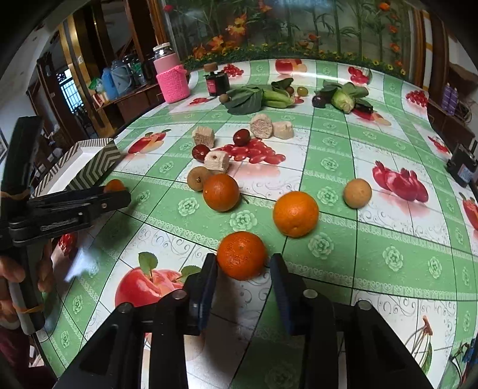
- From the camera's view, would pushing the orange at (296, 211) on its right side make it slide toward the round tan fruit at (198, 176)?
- Yes.
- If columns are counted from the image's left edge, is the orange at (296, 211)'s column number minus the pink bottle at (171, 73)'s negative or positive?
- Positive.
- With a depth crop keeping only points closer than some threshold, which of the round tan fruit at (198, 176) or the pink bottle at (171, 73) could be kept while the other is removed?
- The round tan fruit.
